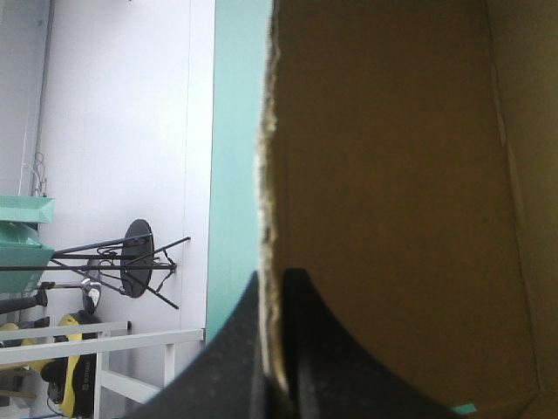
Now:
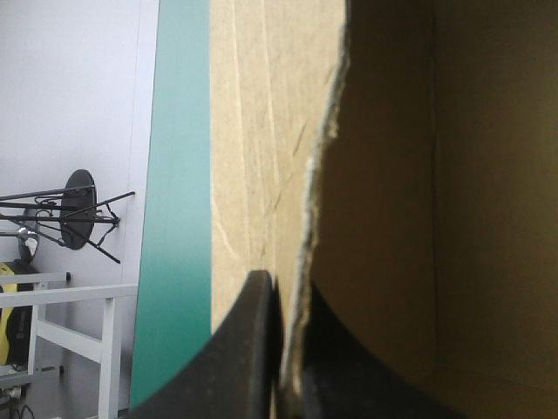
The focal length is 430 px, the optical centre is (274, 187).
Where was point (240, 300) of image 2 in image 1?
on the gripper
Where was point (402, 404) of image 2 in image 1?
on the gripper
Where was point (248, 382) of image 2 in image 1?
on the gripper
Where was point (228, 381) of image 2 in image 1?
on the gripper
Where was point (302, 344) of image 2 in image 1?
on the gripper
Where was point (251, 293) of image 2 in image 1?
on the gripper
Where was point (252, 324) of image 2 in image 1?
on the gripper
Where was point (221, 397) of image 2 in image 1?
on the gripper
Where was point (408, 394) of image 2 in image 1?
on the gripper
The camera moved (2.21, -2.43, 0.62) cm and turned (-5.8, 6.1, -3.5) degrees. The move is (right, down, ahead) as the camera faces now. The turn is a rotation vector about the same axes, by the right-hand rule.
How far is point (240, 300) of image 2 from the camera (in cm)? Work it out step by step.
Match in image 1: it moves with the camera, so can't triangulate
Estimated depth ≈ 9.7 cm
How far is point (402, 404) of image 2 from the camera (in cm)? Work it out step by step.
Match in image 1: it moves with the camera, so can't triangulate
Estimated depth ≈ 6.0 cm
